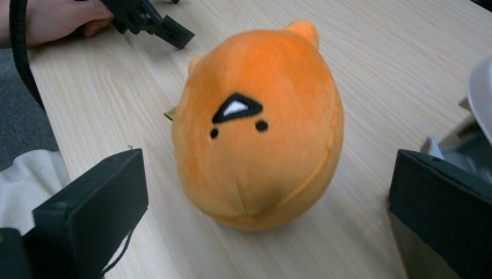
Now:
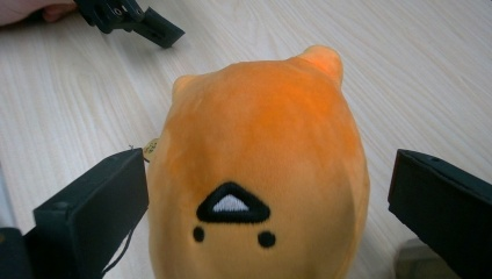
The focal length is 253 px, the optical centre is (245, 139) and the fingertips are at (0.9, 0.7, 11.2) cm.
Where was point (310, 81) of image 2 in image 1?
[289, 35]
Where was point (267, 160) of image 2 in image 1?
[259, 75]
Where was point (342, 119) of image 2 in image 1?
[316, 60]
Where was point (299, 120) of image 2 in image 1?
[280, 53]
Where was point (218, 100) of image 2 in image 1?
[223, 50]
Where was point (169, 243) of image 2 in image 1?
[193, 149]
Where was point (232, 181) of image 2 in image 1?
[235, 92]
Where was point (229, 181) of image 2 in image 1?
[233, 93]
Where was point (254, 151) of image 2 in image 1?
[249, 71]
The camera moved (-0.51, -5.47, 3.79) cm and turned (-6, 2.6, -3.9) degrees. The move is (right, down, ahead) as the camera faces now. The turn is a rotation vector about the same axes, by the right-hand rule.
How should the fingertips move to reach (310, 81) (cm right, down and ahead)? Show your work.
Match in image 1: (289, 35)
Lens distortion: small
Without the rotation = (289, 35) rotated by (6, -2.6, 3.9) degrees = (287, 7)
Parallax in y = 7 − 81 = -74 px
Pixels from centre = 7 − 139 = -132 px
Depth = (focal length × move down − pixels from centre × move ahead) / parallax = (253 × (-5.47) − (-132) × 3.79) / (-74) = (-1383.91 − (-500.28)) / (-74) = -883.63 / (-74) = 11.9 cm
Right of the camera = (x − centre x) × depth / focal length = (310 − 245) × 11.9 / 253 = 3.1 cm
Down from the camera = (y − centre y) × depth / focal length = (81 − 139) × 11.9 / 253 = -2.7 cm
From the fingertips = (right, down, depth) − fingertips = (3.1, -2.7, 11.9) − (0.9, 0.7, 11.2) = (2.2, -3.4, 0.7) cm
Between the fingers? no
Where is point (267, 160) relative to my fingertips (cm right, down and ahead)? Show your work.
Match in image 1: (259, 75)
Lens distortion: small
Without the rotation = (259, 75) rotated by (6, -2.6, 3.9) degrees = (253, 47)
Parallax in y = 47 − 160 = -113 px
Pixels from centre = 47 − 139 = -92 px
Depth = (focal length × move down − pixels from centre × move ahead) / parallax = (253 × (-5.47) − (-92) × 3.79) / (-113) = (-1383.91 − (-348.68)) / (-113) = -1035.23 / (-113) = 9.2 cm
Right of the camera = (x − centre x) × depth / focal length = (267 − 245) × 9.2 / 253 = 0.8 cm
Down from the camera = (y − centre y) × depth / focal length = (160 − 139) × 9.2 / 253 = 0.8 cm
From the fingertips = (right, down, depth) − fingertips = (0.8, 0.8, 9.2) − (0.9, 0.7, 11.2) = (-0.1, 0.1, -2.0) cm
Between the fingers? yes
